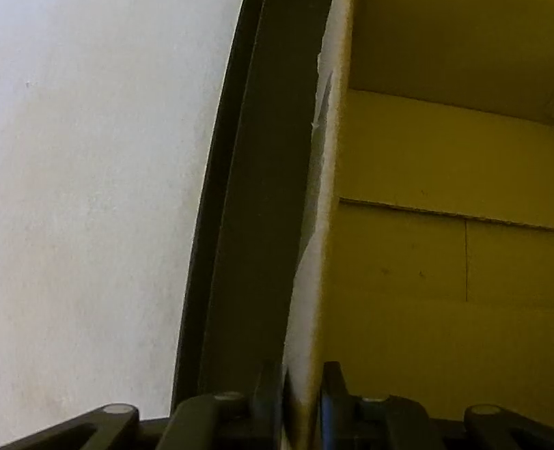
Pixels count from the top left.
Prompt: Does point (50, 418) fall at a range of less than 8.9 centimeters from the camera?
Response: No.

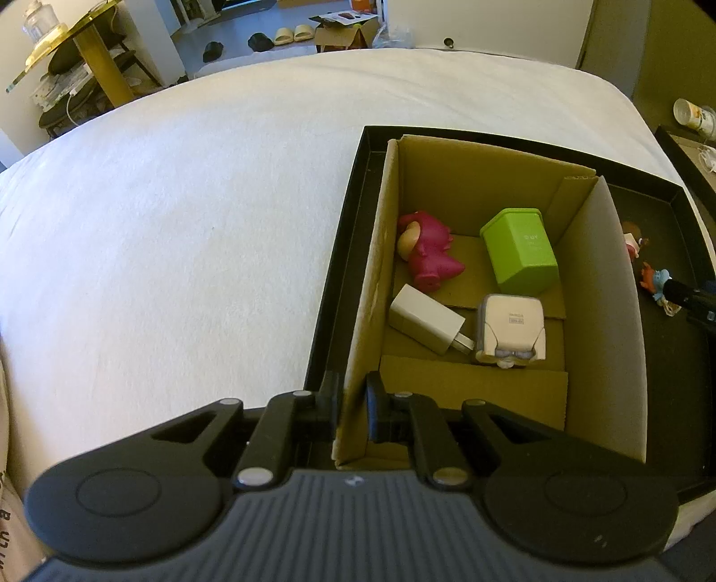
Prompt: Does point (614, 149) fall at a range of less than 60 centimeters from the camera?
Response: Yes.

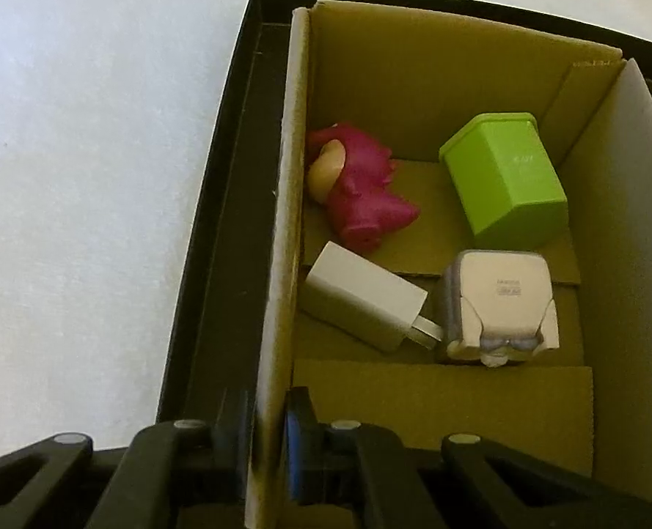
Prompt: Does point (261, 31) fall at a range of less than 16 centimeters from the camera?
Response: No.

